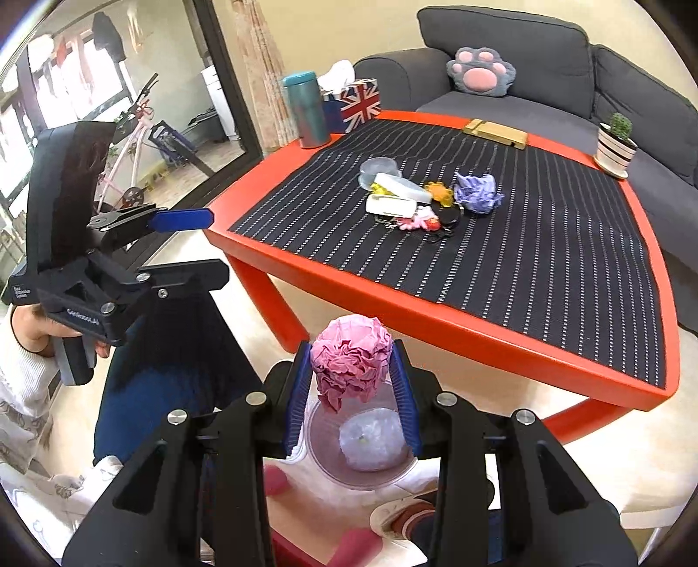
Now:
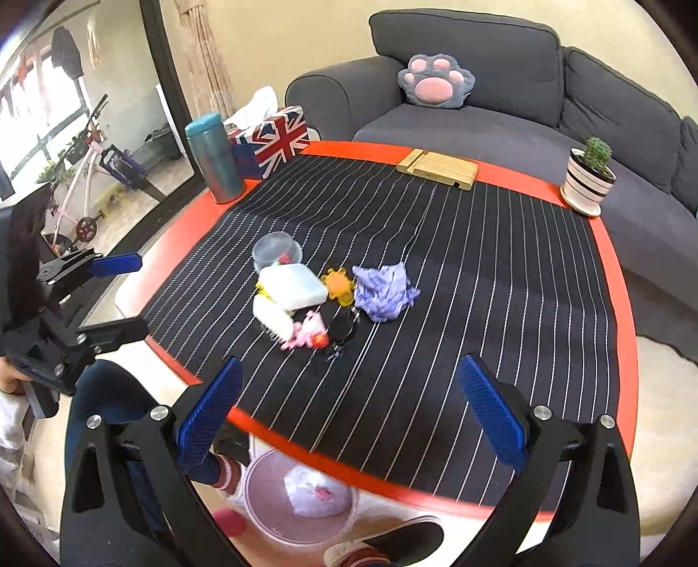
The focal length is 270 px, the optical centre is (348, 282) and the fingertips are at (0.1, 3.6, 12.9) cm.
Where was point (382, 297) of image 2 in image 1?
[478, 194]
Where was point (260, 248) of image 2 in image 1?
[367, 166]
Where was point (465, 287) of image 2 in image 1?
[533, 204]
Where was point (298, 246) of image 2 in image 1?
[398, 169]
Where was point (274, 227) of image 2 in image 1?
[372, 157]
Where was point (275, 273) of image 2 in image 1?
[388, 178]
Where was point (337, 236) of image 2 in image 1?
[428, 166]
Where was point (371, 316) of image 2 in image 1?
[471, 208]
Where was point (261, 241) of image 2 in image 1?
[367, 162]
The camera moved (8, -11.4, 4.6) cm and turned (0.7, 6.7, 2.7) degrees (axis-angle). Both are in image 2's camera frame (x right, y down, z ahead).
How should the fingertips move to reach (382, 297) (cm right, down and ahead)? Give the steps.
Match in image 1: (478, 194)
Lens distortion: too large to triangulate
Depth ≈ 23.5 cm
Right of the camera = (x − centre x) × depth ÷ focal length = (382 − 348) × 23.5 ÷ 270 = 3.0 cm
Down from the camera = (y − centre y) × depth ÷ focal length = (297 − 282) × 23.5 ÷ 270 = 1.3 cm
Offset = (right, down, depth) − fingertips = (3.0, 1.3, 23.5) − (0.1, 3.6, 12.9) = (2.9, -2.3, 10.6) cm
If I closed now, would that point be between the fingertips? no
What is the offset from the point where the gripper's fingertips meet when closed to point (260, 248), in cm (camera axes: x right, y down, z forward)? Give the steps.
Match in image 1: (367, 166)
Lens distortion: too large to triangulate
Depth ≈ 30.0 cm
Right of the camera ≈ -10.2 cm
Down from the camera ≈ -4.0 cm
Offset = (right, down, depth) − fingertips = (-10.2, -4.0, 30.0) − (0.1, 3.6, 12.9) = (-10.3, -7.6, 17.1) cm
If I closed now, would that point be between the fingertips? no
